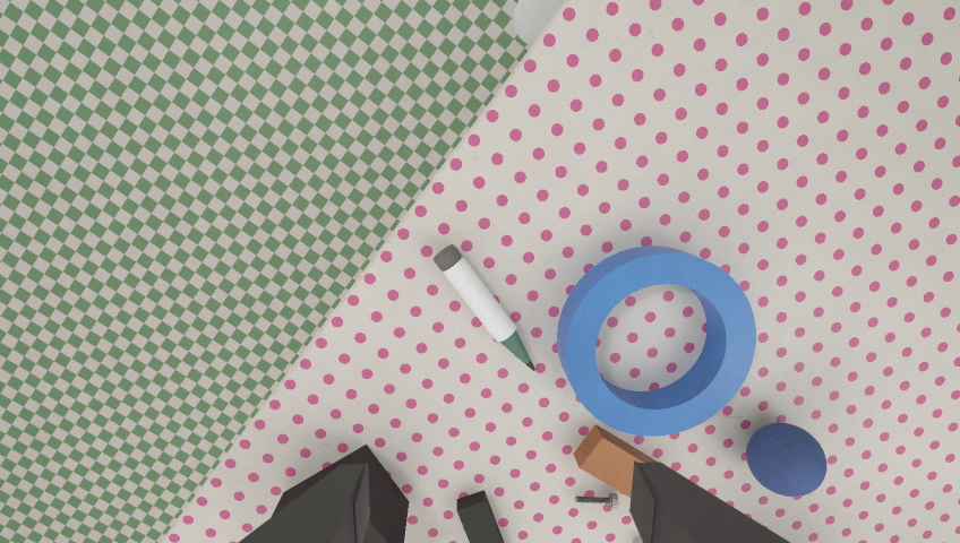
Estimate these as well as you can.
Going by the picture from the wrist, should the gripper shift up or shift down to point at pixel (568, 160)?
=> up
Horizontal alignment with the roll of tape at (697, 382) requires moving which way, left or right?
=> right
How far do the fingertips need to slide left or right to match up with the ball at (786, 459)?
=> 17.5 centimetres right
